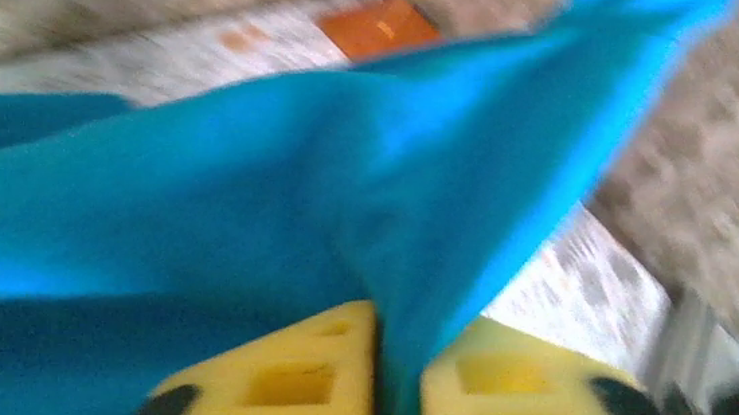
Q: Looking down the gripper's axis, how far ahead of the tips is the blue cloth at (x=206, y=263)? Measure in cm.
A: Close to 3.0 centimetres.
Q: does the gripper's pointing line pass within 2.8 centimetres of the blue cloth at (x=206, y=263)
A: No
